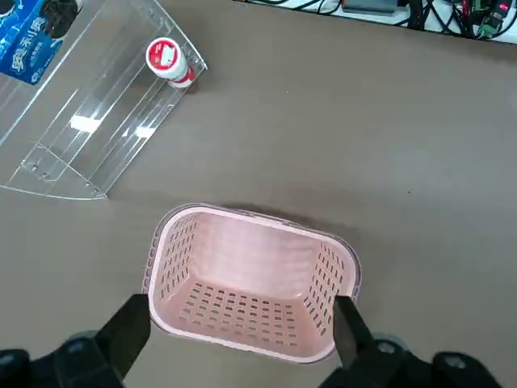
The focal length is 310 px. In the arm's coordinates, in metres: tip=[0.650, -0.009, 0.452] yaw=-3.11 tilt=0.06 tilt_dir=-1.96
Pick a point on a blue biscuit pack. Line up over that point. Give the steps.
Blue biscuit pack: pixel (35, 26)
Where the gripper would land: (253, 219)
Gap right in the picture ≈ -0.234 m
Gap up in the picture ≈ 0.225 m
Picture right, in the arm's axes = (cos(yaw), sin(yaw)) = (cos(-3.11), sin(-3.11)) = (-1.000, -0.032)
Picture up, in the arm's axes = (-sin(yaw), cos(yaw)) = (0.032, -1.000)
Move = gap right * picture right + gap up * picture up = -0.234 * (-1.000, -0.032) + 0.225 * (0.032, -1.000) = (0.241, -0.218) m
Goal = tip + move = (0.650, -0.009) + (0.241, -0.218) = (0.891, -0.227) m
Distance to move = sqrt(0.241^2 + (-0.218)^2) = 0.325 m
Already lined up (within 0.02 m)? 0.325 >= 0.02, so no
